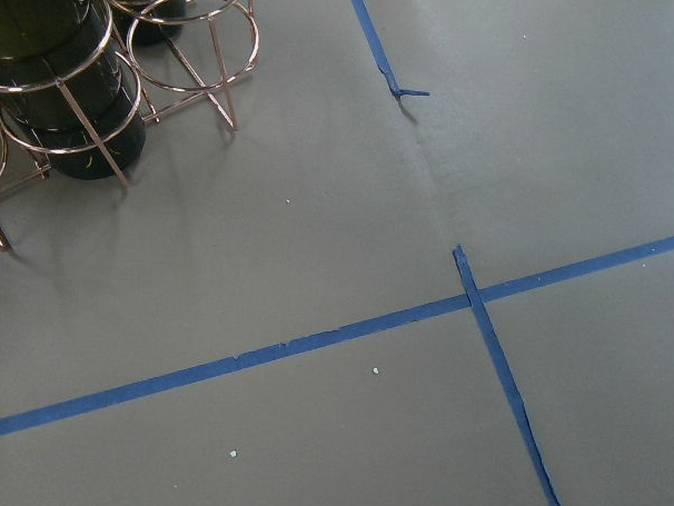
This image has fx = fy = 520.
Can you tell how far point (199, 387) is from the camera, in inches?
12.5 in
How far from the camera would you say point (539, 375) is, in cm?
33.8 cm
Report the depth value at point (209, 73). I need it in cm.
40.2 cm
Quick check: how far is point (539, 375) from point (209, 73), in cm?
32.5 cm
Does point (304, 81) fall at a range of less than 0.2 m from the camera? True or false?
False
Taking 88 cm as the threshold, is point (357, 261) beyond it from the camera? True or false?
False
